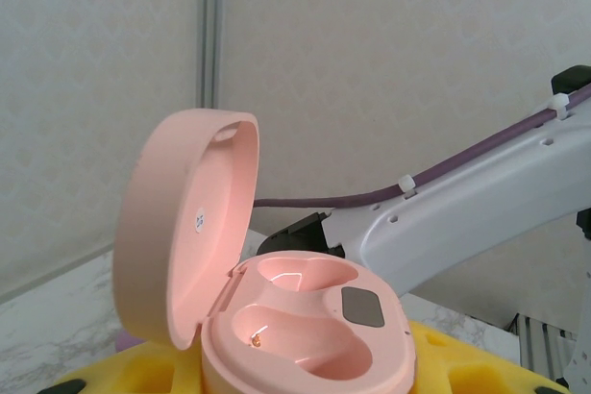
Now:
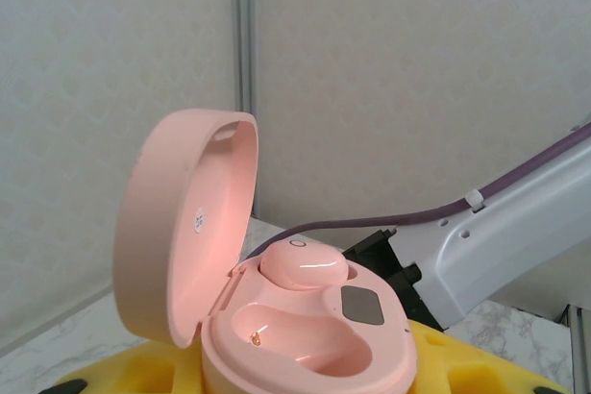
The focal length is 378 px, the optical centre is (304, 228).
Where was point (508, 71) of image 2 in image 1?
[474, 80]
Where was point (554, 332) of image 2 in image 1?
[505, 340]
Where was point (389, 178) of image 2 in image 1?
[352, 180]
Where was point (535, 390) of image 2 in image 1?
on the gripper
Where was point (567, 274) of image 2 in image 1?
[518, 283]
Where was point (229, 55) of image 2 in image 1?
[192, 38]
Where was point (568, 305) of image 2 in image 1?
[517, 314]
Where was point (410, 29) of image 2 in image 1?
[381, 29]
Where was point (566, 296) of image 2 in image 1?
[515, 305]
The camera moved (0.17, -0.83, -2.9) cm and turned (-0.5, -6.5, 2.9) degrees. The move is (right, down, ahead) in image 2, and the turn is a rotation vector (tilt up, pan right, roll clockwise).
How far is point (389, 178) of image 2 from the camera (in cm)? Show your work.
Match in image 1: (352, 180)
Lens distortion: small
Corrected for the turn = (352, 180) rotated by (0.5, 6.5, -2.9) degrees = (394, 172)
Disparity in y = 172 - 178 = -6 px, too small to triangulate
Depth ≈ 77.6 cm
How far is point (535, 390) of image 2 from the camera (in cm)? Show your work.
Match in image 1: it moves with the camera, so can't triangulate
Depth ≈ 6.2 cm
